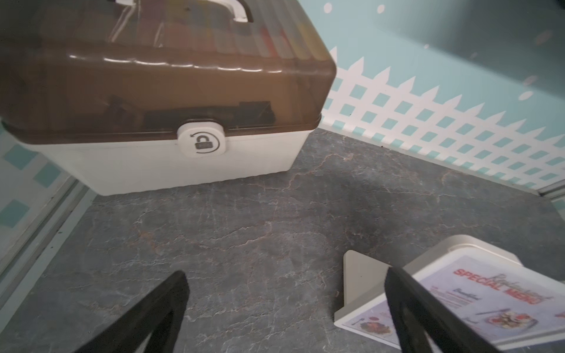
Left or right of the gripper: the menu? right
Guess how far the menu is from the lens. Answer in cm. about 19.1 centimeters
